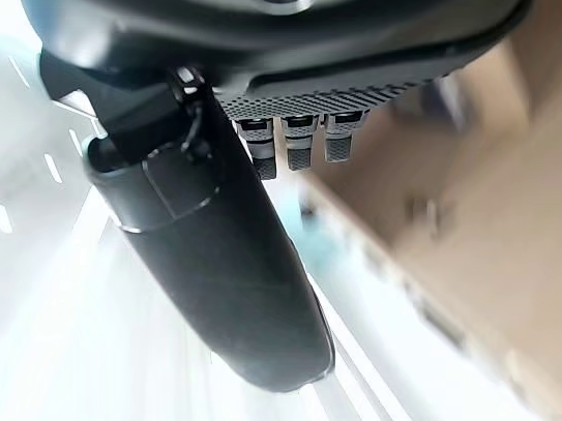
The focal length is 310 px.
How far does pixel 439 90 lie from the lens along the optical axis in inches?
23.67

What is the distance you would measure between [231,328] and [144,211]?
0.145ft

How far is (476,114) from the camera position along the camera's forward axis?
1.755ft

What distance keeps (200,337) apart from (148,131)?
0.204ft

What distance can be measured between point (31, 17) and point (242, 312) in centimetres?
7.6

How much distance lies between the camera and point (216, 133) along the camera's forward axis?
6.3cm

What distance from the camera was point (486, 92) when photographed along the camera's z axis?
19.83 inches

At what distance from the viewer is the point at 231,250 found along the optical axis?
0.074m

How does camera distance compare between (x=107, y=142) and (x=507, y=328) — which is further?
(x=507, y=328)

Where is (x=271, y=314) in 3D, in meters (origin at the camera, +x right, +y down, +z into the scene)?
(-0.003, 0.030, 0.090)

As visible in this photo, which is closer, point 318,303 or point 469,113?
point 318,303

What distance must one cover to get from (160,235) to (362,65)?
0.052 meters

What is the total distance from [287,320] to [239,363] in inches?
0.85

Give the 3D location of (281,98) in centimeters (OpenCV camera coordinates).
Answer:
(0.0, -2.5, 7.1)

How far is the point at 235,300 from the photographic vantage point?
0.272ft

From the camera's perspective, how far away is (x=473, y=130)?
0.530 metres

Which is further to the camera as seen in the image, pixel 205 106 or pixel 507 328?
pixel 507 328

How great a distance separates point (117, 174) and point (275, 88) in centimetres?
3.5

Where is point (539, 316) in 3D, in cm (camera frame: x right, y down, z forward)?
(28.7, 11.7, 36.3)

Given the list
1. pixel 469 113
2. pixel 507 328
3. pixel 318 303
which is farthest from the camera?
pixel 469 113

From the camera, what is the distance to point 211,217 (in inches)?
2.69

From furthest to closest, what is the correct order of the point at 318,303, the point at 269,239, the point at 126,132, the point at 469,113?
the point at 469,113 → the point at 318,303 → the point at 269,239 → the point at 126,132

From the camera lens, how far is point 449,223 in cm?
48.0
